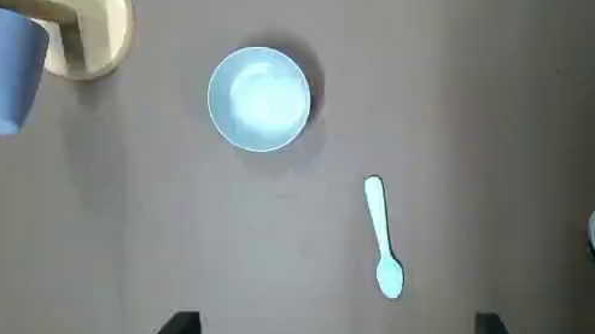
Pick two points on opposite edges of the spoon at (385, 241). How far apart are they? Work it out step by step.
Physical size ≈ 16.3 cm
Edges: (376, 176), (393, 298)
Size in the image = √((393 - 376)² + (298 - 176)²) = 123 px
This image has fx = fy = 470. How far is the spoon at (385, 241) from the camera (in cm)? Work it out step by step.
Distance = focal length · physical size / size in the image = 470 · 16.3 / 123 = 62.3 cm
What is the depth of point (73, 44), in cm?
57.4
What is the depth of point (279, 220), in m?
0.61
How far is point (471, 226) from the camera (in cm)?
59.8
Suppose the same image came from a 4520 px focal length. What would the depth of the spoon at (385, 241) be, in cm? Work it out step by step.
Distance = focal length · physical size / size in the image = 4520 · 16.3 / 123 = 599.0 cm
